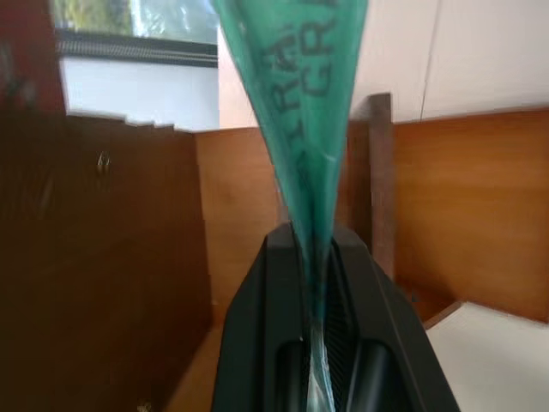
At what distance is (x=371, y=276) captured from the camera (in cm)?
6.9

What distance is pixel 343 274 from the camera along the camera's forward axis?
0.227 feet

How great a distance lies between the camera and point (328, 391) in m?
0.080

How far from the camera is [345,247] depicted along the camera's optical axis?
0.074 m

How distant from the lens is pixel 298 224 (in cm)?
7.7

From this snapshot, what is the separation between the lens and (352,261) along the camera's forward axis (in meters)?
0.071

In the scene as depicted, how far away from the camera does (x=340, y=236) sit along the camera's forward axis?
7.8cm

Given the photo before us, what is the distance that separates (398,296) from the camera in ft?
0.223

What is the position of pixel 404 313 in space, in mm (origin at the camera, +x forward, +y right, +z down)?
(65, 25, 21)

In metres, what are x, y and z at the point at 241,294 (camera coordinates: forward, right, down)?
(0.068, -0.007, 0.017)

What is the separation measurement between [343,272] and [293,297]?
0.012 meters

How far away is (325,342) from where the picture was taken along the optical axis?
7.8cm

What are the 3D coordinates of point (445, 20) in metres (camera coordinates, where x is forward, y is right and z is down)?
(0.272, 0.139, -0.153)
